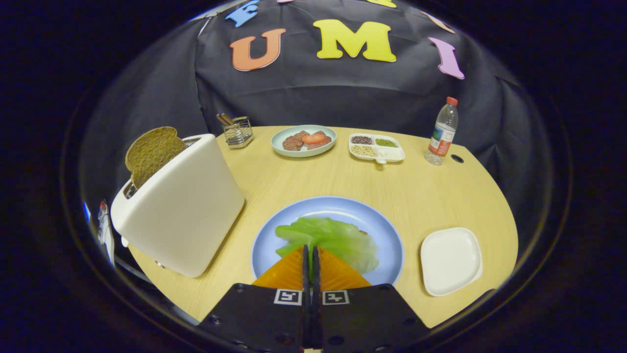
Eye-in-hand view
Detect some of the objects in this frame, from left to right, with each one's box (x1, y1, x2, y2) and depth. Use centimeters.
metal wire basket: [223, 117, 254, 149]; 46.6 cm
blue plate: [251, 197, 404, 285]; 17.8 cm
light green plate: [270, 125, 337, 157]; 49.9 cm
brown meat patty: [283, 130, 309, 151]; 48.5 cm
tomato slice: [301, 134, 325, 144]; 47.6 cm
white divided tray: [348, 133, 406, 164]; 40.6 cm

